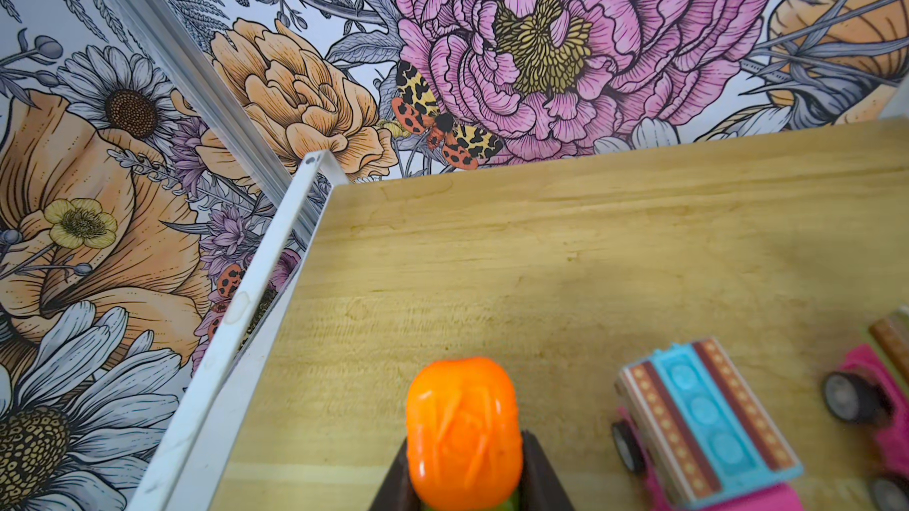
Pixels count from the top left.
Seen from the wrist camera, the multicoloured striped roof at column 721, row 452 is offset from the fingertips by 5.4 centimetres to the right.
